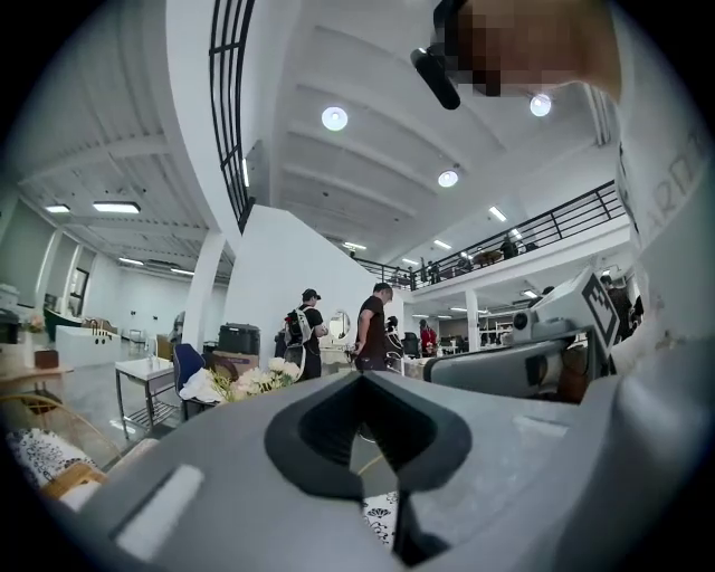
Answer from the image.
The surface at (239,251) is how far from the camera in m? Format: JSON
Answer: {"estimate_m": 2.95}
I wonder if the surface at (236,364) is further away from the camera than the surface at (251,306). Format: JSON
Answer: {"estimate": false}
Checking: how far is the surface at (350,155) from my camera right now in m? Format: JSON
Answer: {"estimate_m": 4.52}
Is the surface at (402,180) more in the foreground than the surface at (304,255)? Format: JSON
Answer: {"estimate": false}
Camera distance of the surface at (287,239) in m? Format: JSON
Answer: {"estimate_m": 3.41}
